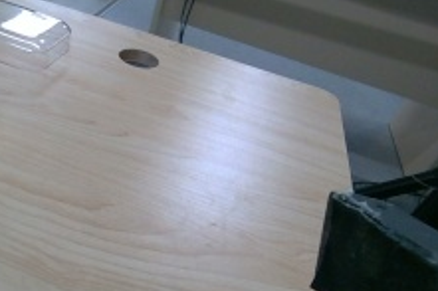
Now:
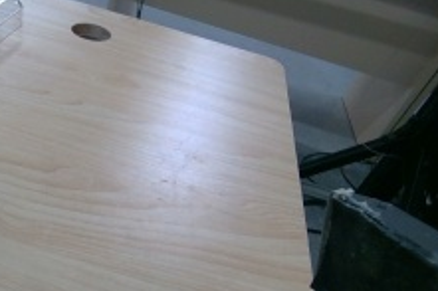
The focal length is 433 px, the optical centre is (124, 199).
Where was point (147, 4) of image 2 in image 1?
[190, 25]
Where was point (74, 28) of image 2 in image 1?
[121, 54]
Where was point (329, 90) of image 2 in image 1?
[375, 116]
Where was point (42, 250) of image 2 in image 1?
out of view
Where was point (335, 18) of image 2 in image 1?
[387, 44]
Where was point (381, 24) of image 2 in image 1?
[436, 52]
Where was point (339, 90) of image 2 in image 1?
[386, 116]
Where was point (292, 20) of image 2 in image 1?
[340, 45]
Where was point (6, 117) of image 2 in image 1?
[51, 148]
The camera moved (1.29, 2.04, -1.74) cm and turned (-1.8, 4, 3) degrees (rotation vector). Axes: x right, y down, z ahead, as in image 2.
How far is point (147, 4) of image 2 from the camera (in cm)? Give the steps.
Same point in image 1: (190, 25)
Lens distortion: small
Without the rotation = (190, 25) rotated by (1.8, -4, -3) degrees = (150, 8)
Shift in y = 8 - 4 = 4 px, too small to triangulate
Depth by eye: about 147.8 cm
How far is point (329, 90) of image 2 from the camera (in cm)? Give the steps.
Same point in image 1: (375, 116)
Lens distortion: small
Without the rotation = (375, 116) rotated by (1.8, -4, -3) degrees = (333, 93)
Shift in x = 333 - 329 = 4 px, too small to triangulate
Depth by eye: about 216.6 cm
